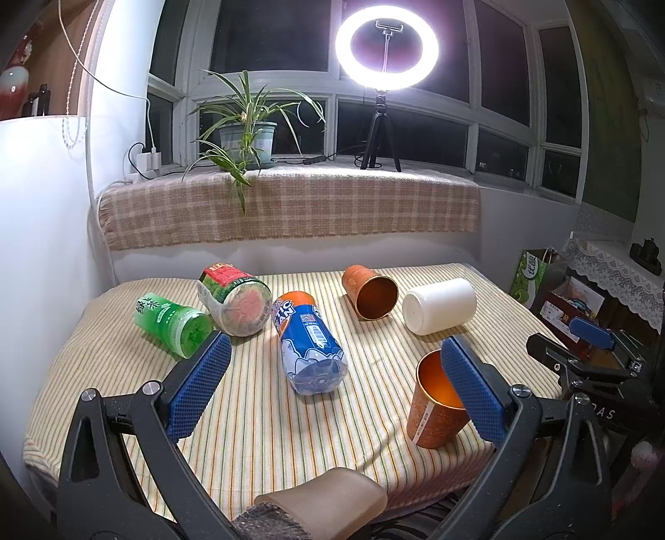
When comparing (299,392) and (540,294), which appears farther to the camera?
(540,294)

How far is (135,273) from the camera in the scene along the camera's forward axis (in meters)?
0.460

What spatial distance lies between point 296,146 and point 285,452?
1228 mm

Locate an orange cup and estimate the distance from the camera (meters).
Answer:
(434,405), 0.155 meters

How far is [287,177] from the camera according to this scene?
461 mm

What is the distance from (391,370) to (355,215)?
33.0cm

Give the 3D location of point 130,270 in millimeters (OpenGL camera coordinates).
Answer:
(-468, -18, -455)

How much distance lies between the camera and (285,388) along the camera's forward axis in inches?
9.98

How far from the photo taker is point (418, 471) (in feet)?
0.532

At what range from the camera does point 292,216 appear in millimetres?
494

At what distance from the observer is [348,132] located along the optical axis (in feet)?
3.763

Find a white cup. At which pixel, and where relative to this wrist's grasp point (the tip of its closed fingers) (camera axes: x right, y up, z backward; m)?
(438, 305), offset (0.139, -0.021, -0.183)

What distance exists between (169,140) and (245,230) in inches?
33.70

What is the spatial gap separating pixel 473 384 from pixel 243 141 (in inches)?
18.26

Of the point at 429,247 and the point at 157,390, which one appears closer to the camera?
the point at 157,390

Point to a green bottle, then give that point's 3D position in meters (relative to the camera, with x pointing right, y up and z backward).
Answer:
(172, 320), at (-0.188, -0.067, -0.252)

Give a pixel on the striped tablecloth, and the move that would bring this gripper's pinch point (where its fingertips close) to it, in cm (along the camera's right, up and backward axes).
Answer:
(258, 420), offset (-7.4, -12.1, -8.1)

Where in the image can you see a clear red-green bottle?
(234,299)

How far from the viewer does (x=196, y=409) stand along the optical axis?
0.070 metres

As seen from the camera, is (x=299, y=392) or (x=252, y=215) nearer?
(x=299, y=392)

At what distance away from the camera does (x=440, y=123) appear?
121.0 centimetres

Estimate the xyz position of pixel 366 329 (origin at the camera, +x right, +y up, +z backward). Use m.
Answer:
(0.048, -0.095, -0.353)

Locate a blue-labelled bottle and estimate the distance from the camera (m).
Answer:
(309, 340), 0.240 m
